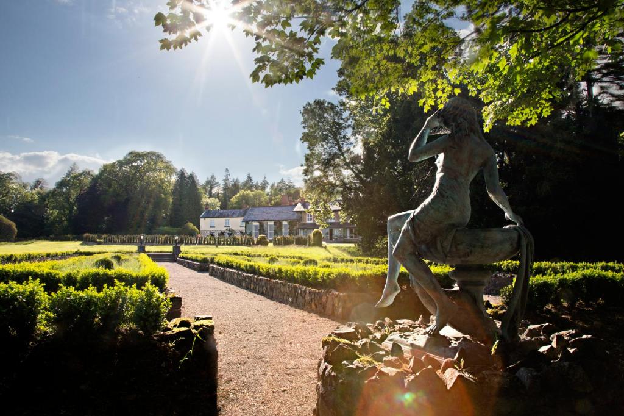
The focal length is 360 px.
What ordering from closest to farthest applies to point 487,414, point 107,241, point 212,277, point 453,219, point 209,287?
1. point 487,414
2. point 453,219
3. point 209,287
4. point 212,277
5. point 107,241

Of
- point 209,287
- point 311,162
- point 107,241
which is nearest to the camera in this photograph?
point 209,287

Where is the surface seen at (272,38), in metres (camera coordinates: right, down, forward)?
(-0.54, -2.34, 5.00)

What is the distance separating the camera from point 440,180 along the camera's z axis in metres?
3.70

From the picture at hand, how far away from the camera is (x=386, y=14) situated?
5426mm

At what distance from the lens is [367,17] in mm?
5555

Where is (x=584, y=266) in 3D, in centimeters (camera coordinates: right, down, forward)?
(883, 191, 1173)

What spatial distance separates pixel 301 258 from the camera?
1827 centimetres

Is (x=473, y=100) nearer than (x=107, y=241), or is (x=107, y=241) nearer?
(x=473, y=100)

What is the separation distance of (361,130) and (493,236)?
26696 millimetres

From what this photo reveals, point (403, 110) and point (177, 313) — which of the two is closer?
point (177, 313)

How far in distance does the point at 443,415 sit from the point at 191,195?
72.9 m

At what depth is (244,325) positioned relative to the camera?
26.4ft

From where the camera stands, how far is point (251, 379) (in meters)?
4.99

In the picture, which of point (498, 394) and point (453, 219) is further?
point (453, 219)

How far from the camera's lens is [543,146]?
19000 mm

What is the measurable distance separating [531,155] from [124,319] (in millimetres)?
21695

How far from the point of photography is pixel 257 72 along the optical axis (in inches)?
203

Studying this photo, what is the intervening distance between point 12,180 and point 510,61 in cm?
8627

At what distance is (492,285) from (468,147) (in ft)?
38.1

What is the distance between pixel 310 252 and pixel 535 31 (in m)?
23.8

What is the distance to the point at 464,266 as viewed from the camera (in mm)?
3803

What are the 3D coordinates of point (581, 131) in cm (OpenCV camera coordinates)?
(1403, -398, 1883)
